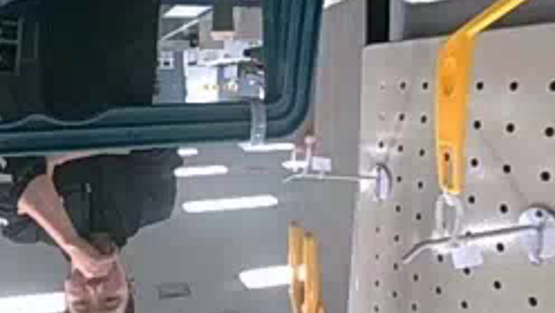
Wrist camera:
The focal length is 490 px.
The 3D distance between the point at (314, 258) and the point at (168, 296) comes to 341 centimeters.
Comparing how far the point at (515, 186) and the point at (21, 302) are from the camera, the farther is the point at (21, 302).
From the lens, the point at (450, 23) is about 46 centimeters away.
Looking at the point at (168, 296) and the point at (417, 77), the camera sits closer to the point at (417, 77).
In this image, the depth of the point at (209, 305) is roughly 365 centimeters.
